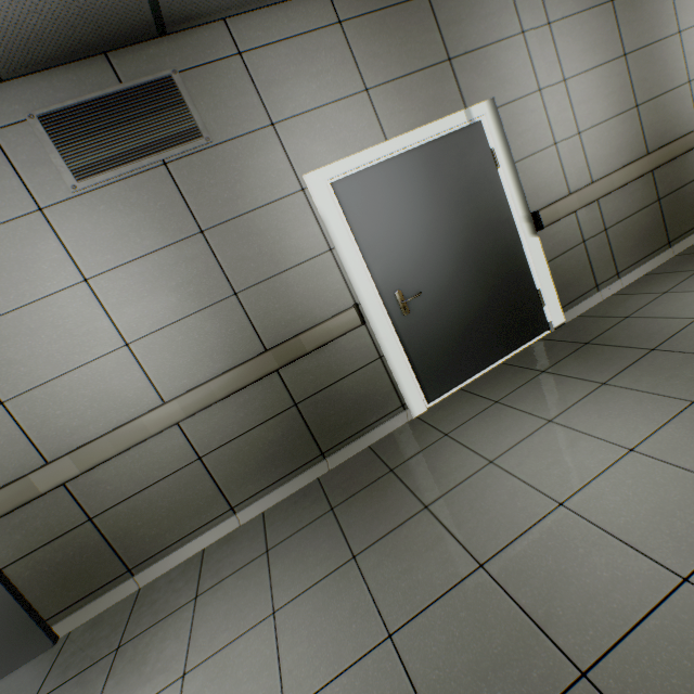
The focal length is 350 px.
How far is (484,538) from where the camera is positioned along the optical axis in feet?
5.61

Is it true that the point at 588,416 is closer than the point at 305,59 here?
Yes

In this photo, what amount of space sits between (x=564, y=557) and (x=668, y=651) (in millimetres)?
397

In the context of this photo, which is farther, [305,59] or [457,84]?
[457,84]

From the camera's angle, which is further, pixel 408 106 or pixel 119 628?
pixel 408 106

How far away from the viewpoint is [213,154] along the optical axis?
8.05 feet

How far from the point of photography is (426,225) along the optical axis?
2961 mm

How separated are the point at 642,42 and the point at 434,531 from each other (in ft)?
16.3

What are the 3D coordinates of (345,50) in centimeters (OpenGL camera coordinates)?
(-1, 226, -264)

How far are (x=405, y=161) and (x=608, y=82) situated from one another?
239 centimetres

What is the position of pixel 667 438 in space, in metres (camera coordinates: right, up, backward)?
(1.63, -0.47, -1.77)

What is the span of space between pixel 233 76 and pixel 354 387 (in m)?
2.45

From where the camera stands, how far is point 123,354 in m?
2.41

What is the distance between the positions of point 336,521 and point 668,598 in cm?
164

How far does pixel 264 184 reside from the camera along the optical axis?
101 inches

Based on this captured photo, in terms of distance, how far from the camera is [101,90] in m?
2.22

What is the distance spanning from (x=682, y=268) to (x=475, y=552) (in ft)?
12.2

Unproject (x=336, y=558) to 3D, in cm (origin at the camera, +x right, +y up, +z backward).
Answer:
(-6, -122, -200)

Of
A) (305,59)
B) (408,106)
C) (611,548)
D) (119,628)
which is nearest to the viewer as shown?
(611,548)

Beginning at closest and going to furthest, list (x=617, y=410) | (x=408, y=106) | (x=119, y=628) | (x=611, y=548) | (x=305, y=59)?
(x=611, y=548)
(x=617, y=410)
(x=119, y=628)
(x=305, y=59)
(x=408, y=106)

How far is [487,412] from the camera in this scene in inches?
105

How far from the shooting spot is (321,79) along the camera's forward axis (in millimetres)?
2613

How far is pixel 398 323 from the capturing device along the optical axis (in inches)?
117
